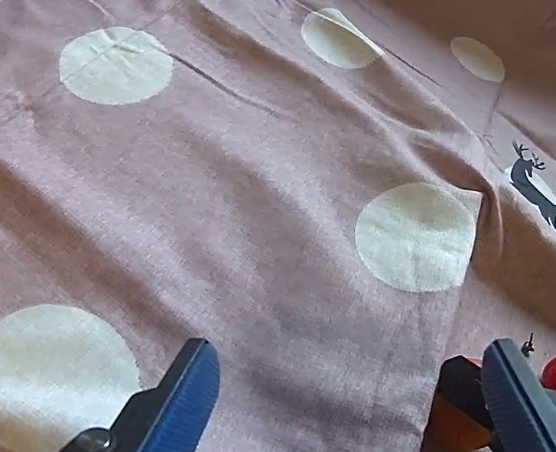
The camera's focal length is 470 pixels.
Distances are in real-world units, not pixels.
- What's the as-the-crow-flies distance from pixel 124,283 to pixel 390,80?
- 23.4 centimeters.
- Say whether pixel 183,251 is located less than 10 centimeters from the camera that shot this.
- Nope.
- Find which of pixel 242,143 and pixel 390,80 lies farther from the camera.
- Pixel 390,80.
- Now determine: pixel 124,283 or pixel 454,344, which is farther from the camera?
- Pixel 454,344.
